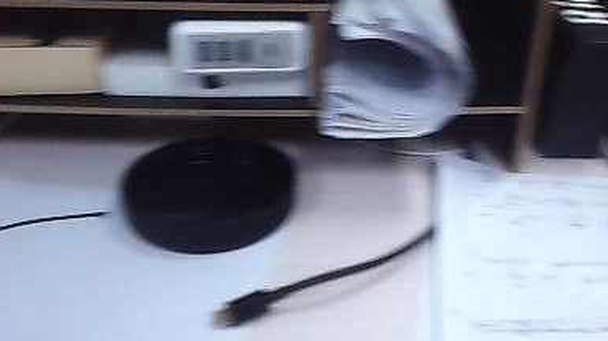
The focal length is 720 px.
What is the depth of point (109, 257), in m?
0.378
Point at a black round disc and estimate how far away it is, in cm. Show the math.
Position in the image: (199, 196)
Opposite edges: (123, 195), (292, 195)
Apparent span = 292 − 123 = 169 px
True span ≈ 9.3 cm
Depth = focal length × true span / apparent span = 720 × 9.3 / 169 = 39.6 cm
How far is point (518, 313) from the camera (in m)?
0.341
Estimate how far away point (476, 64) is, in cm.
47.0
